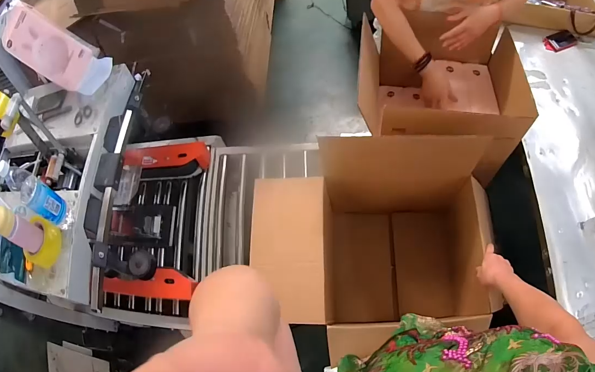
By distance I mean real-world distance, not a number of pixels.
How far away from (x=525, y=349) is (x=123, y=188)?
0.944 meters

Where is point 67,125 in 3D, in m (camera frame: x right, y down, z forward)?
(-0.723, -0.148, 0.851)

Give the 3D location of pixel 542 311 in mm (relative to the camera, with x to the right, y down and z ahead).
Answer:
(367, 218, 402)

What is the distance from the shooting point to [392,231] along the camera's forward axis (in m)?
0.968

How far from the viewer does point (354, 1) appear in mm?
1953

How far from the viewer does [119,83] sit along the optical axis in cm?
88.4

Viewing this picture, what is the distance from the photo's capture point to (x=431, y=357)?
0.277 meters

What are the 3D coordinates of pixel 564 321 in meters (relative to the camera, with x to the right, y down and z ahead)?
(0.369, 0.220, 0.350)

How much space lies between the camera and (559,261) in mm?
603

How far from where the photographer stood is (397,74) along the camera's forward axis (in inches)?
39.65

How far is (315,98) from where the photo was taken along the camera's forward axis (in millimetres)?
1845

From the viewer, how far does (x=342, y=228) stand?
1.018 metres

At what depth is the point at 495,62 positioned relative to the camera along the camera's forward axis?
836 millimetres
